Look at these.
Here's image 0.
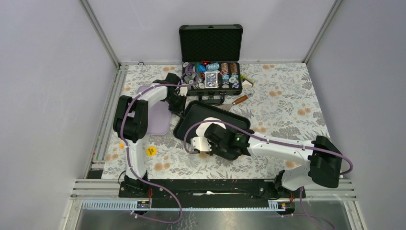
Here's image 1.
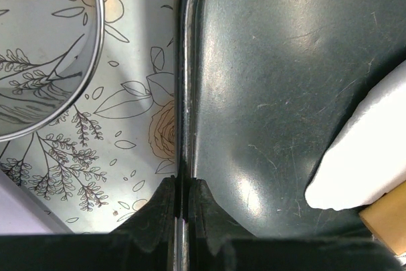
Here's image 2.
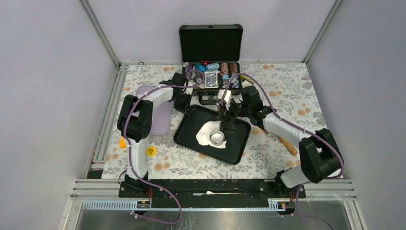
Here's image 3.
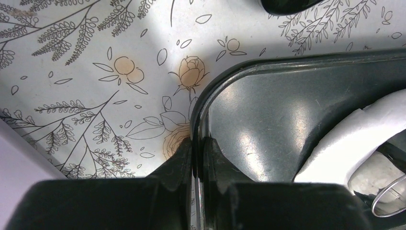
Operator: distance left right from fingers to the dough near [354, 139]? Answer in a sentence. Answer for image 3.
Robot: Laterally, the dough near [354, 139] lies away from the gripper tips by 13.5 centimeters right.
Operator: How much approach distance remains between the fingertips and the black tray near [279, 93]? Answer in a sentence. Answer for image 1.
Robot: Looking down the gripper's axis, the fingertips are behind the black tray near [279, 93] by 3.4 centimeters.
